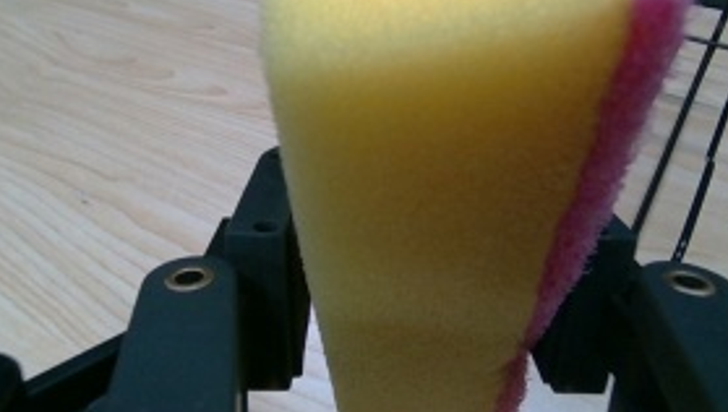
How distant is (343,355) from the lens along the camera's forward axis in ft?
0.23

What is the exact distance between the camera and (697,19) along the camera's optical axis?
15.46 inches

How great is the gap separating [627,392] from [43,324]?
26.5 cm

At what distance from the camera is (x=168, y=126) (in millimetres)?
357

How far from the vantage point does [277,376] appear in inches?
3.21

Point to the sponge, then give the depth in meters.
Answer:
(460, 142), 0.045 meters

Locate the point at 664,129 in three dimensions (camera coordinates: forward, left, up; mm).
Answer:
(322, -171, 44)

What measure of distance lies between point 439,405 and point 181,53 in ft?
1.29

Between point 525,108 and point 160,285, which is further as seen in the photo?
point 160,285

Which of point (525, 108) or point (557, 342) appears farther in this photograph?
point (557, 342)

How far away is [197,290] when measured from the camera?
0.230 ft

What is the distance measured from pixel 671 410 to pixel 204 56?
1.322ft

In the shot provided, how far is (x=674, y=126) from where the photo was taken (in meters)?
0.32

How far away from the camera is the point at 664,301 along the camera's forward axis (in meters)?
0.07

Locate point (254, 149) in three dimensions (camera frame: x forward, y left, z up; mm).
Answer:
(334, 65, 33)

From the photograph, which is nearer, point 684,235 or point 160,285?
point 160,285

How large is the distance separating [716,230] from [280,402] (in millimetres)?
215

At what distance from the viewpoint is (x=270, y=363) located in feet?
0.27
